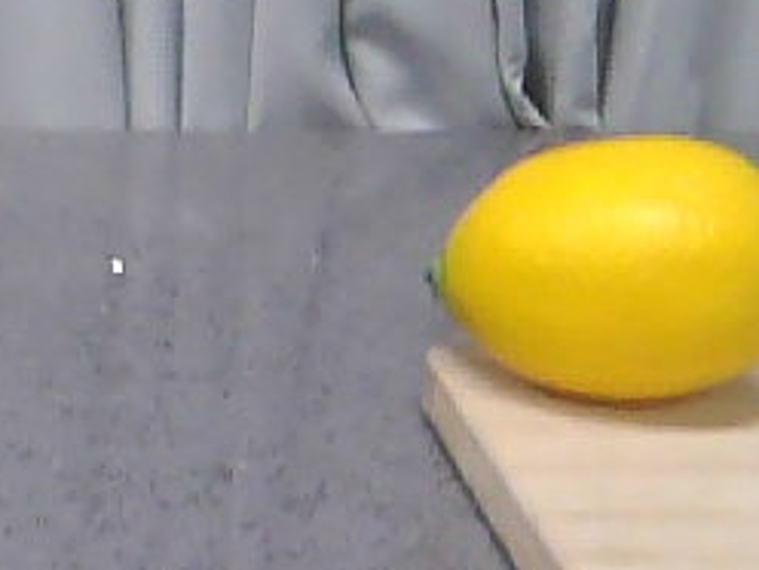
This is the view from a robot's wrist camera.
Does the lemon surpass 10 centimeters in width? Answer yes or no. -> No.
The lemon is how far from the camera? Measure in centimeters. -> Approximately 34.6 centimeters.
